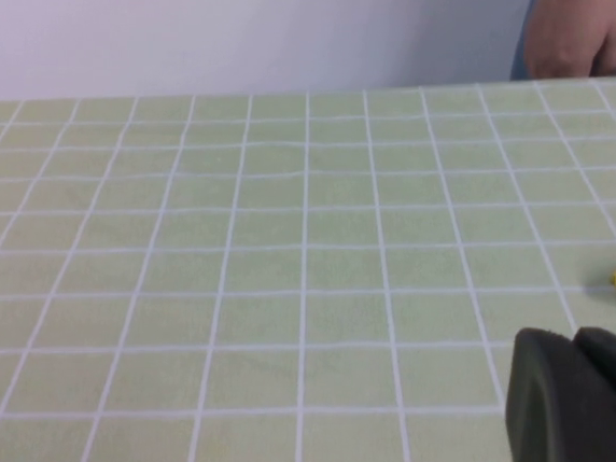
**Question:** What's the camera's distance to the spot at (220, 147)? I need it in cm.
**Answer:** About 50.9 cm from the camera.

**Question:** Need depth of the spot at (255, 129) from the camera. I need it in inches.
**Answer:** Close to 20.7 in.

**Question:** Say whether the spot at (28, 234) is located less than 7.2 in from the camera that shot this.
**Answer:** No

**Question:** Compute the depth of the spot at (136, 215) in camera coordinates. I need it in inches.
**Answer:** Around 17.5 in.

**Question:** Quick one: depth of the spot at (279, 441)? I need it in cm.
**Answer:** Looks like 30.5 cm.

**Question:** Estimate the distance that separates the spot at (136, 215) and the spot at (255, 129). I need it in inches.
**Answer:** Close to 5.2 in.

